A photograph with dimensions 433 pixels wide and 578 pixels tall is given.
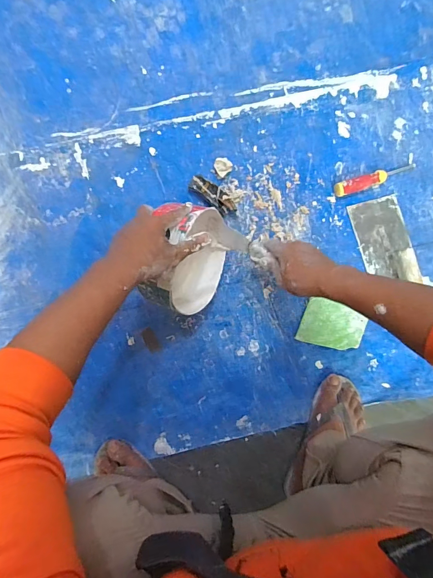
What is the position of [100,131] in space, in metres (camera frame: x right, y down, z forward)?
(-0.224, -0.303, 0.699)

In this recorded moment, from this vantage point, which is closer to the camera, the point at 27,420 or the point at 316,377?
the point at 27,420

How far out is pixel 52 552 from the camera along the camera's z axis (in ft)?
0.752

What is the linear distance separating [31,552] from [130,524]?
128 mm

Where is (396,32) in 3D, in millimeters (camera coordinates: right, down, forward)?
(374, -530, 762)

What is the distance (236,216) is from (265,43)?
36.0 centimetres

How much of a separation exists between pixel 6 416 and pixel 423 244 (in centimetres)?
78.1

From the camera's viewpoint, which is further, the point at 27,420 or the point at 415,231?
the point at 415,231

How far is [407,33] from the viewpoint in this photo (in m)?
0.764

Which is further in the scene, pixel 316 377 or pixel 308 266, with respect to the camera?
pixel 316 377

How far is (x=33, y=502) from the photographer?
0.815ft

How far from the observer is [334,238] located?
0.729 meters

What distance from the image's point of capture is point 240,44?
73.8cm

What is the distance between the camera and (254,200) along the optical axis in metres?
0.718

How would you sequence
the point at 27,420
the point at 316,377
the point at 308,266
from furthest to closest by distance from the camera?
the point at 316,377 > the point at 308,266 > the point at 27,420

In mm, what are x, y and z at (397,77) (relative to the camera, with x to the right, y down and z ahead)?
(373, -434, 755)

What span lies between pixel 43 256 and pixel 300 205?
0.506 m

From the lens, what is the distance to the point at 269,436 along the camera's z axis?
680 mm

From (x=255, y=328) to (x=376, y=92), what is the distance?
549 millimetres

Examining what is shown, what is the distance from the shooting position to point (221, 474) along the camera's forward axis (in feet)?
2.196

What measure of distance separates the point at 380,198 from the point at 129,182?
510 mm

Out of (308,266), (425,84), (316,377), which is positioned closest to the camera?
(308,266)

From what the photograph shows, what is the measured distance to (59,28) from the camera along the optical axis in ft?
2.320
